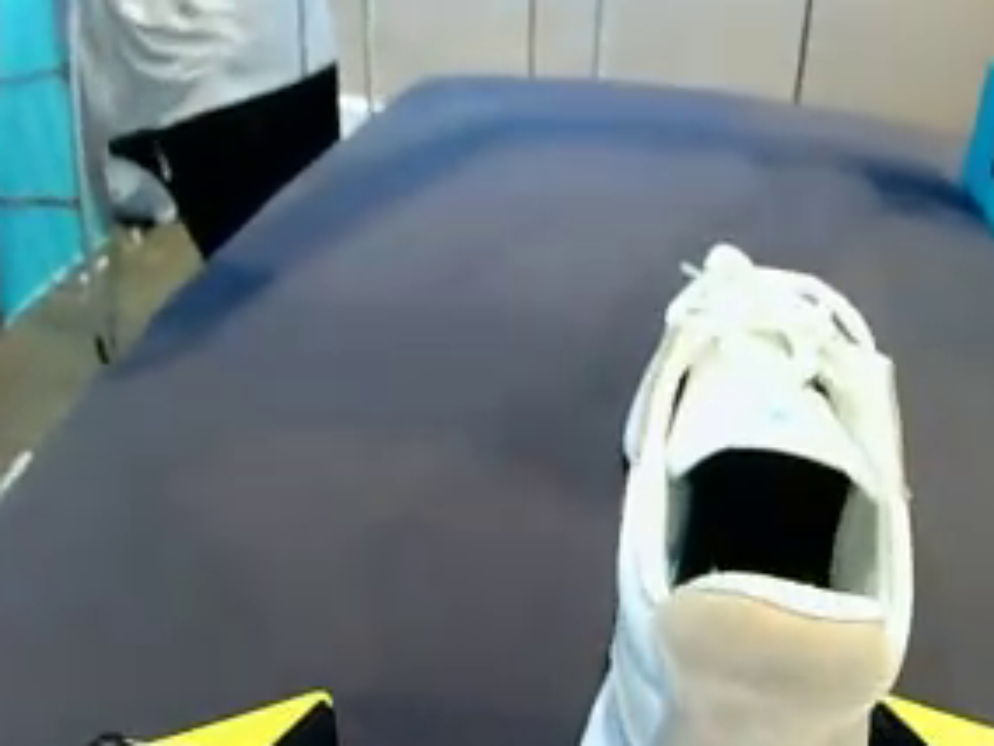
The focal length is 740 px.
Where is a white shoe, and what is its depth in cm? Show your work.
Position in the image: (792, 453)
Edge pixels: (625, 521), (912, 566)
Span in the image = sqrt((912 - 625)^2 + (566 - 521)^2) = 291 px
Physical span ≈ 8.4 cm
Distance from the camera = focal length * physical span / span in the image = 740 * 8.4 / 291 = 21.4 cm
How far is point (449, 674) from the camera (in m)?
0.259
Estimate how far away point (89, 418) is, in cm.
35.5
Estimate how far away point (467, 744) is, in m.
0.238
